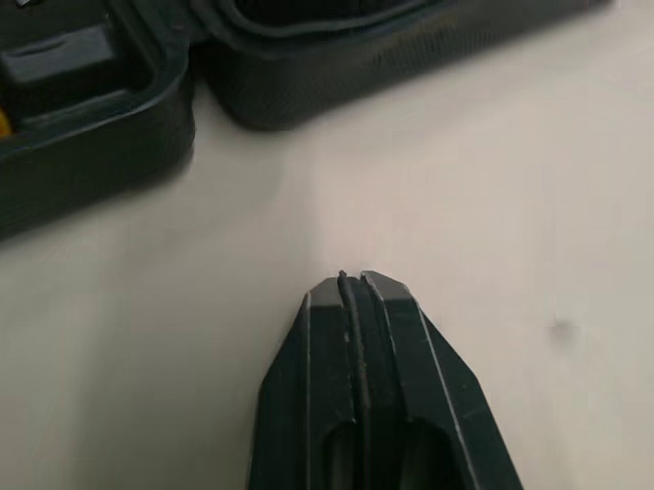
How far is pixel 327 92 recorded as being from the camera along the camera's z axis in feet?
0.35

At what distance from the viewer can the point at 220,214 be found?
0.10 m

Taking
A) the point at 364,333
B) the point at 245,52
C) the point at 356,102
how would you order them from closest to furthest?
1. the point at 364,333
2. the point at 245,52
3. the point at 356,102

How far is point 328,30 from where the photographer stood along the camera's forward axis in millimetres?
93

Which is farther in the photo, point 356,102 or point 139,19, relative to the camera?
point 356,102

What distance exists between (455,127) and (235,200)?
0.228ft

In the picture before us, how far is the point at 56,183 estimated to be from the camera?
0.08 meters

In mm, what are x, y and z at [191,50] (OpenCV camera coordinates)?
(-32, -47, 95)

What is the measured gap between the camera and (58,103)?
101mm

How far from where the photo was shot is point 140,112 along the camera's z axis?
3.11 inches

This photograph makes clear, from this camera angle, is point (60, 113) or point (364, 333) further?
point (60, 113)

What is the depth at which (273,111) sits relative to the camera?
10.6 centimetres

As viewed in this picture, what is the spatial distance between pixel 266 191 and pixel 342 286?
3.8 cm

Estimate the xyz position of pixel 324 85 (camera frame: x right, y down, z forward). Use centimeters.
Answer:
(0.0, -4.2, 10.4)

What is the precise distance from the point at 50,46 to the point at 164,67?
0.04 metres

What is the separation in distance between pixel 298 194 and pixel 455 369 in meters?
0.06

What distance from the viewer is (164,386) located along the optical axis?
0.09 metres

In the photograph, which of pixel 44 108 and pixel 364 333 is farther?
pixel 44 108

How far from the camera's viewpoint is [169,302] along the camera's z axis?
3.62 inches

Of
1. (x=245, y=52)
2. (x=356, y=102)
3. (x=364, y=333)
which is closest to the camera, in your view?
(x=364, y=333)

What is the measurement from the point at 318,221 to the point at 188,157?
3.9cm

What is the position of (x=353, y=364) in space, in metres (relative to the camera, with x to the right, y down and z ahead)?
(0.005, 0.018, 0.063)

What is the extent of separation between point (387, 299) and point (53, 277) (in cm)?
7.6
